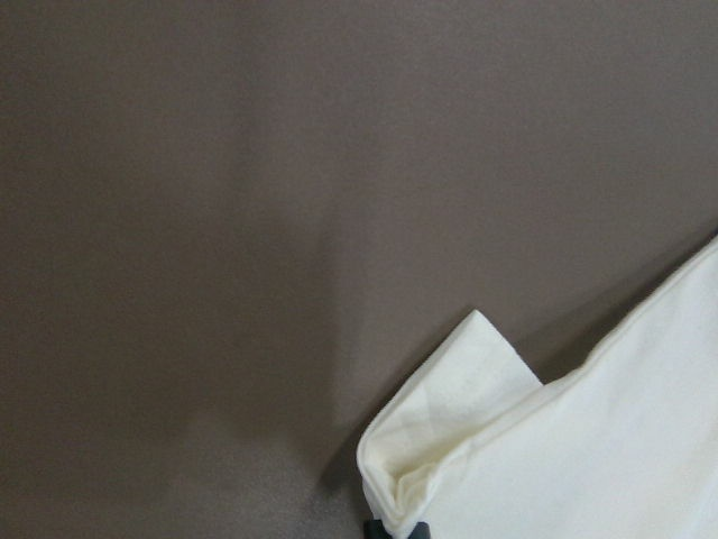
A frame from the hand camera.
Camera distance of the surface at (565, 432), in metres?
About 0.191 m from the camera.

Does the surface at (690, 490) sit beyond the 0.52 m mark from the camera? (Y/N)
N.

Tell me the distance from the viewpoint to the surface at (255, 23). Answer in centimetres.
That's 13.0 cm.

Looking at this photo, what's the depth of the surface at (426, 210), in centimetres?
The camera is 16.0 cm from the surface at (426, 210).

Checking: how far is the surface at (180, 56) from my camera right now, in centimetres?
Depth: 12.5 cm.

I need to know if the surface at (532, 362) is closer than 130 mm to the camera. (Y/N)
N.

